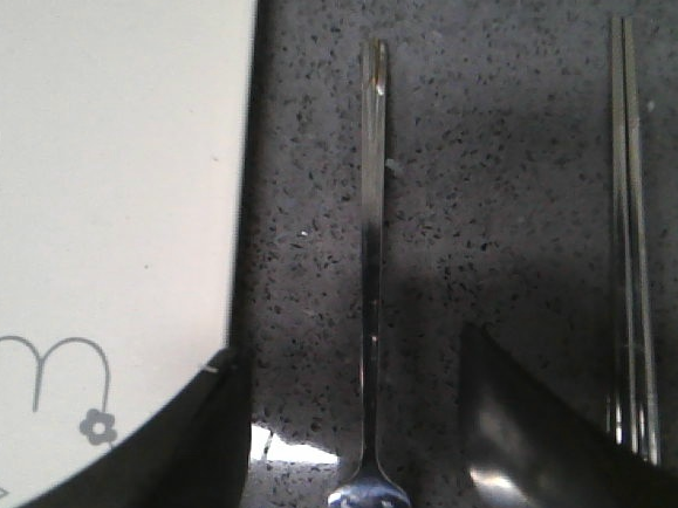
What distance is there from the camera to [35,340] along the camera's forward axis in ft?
0.621

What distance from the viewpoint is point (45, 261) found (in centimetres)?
19.1

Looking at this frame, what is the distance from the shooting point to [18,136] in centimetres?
19.6

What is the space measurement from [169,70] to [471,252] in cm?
11.8

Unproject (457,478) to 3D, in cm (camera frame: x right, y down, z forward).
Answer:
(3.6, 6.8, 18.0)

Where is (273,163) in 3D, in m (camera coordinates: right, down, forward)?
(-0.022, -0.030, 0.192)

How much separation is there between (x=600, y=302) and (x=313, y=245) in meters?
0.093

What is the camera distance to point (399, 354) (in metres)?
0.185

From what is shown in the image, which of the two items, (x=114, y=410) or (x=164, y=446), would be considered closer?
(x=164, y=446)

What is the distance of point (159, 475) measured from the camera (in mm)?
73

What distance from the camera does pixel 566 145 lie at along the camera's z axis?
0.617ft

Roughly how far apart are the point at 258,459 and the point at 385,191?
9.4 cm

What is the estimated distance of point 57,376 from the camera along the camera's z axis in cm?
18.8

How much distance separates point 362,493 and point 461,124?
0.121 meters

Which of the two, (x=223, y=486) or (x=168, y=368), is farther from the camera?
(x=168, y=368)

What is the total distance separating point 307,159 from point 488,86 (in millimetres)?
66

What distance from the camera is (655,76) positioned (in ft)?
0.619

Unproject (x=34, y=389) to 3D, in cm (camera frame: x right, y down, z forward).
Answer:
(-9.7, 4.3, 18.8)

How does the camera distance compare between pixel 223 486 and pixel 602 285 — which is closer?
pixel 223 486

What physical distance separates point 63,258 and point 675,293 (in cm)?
19.6

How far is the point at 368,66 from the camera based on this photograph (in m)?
0.193
